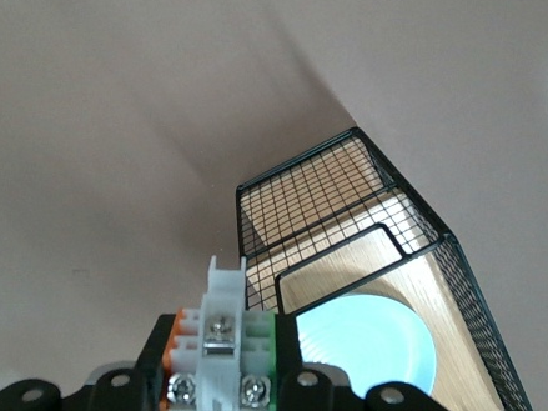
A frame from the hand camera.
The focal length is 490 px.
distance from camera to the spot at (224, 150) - 542 mm.
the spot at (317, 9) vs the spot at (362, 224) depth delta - 90 mm.
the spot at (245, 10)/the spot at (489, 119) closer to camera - The spot at (245, 10).
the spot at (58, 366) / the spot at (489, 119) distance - 629 mm.
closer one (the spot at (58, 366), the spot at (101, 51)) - The spot at (101, 51).
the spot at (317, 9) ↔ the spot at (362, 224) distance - 235 mm.
